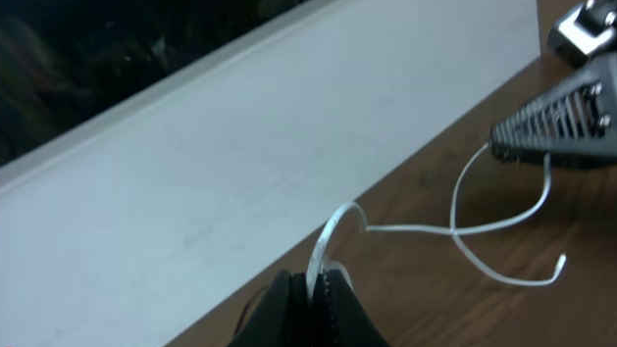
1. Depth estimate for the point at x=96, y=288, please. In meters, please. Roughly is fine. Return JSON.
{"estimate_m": 0.49}
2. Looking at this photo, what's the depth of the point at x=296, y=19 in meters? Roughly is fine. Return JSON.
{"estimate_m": 0.53}
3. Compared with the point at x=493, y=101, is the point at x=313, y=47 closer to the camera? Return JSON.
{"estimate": true}
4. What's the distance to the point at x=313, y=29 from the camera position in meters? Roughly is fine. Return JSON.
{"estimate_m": 0.54}
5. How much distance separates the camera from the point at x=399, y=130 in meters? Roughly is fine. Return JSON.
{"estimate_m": 0.69}
